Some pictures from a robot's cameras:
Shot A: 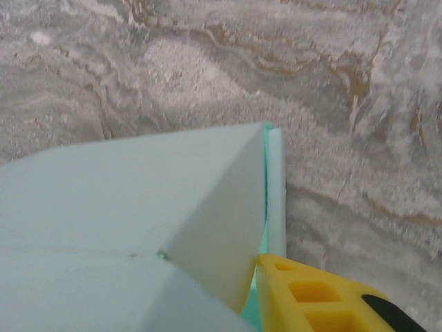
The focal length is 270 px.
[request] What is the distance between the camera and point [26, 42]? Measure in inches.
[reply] 10.8
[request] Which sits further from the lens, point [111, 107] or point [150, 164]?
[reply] point [111, 107]
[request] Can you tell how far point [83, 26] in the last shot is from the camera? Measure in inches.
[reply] 9.9
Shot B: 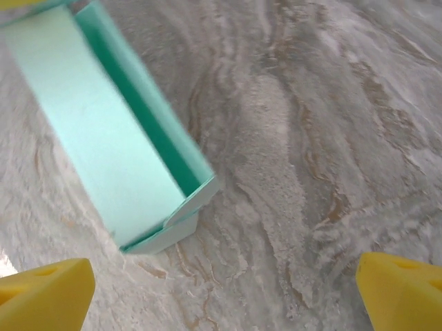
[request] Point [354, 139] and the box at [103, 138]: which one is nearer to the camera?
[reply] box at [103, 138]
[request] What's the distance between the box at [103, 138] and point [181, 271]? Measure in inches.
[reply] 5.2
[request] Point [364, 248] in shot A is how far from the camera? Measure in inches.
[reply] 5.5
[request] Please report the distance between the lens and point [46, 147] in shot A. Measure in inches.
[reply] 9.2
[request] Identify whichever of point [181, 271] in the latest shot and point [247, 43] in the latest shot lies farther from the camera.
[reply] point [247, 43] in the latest shot
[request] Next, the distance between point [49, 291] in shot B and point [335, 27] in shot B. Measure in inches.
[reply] 14.7
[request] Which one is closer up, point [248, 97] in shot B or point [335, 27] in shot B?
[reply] point [248, 97] in shot B
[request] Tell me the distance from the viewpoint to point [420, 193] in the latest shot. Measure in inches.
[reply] 10.6
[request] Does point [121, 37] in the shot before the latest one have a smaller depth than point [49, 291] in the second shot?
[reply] No.
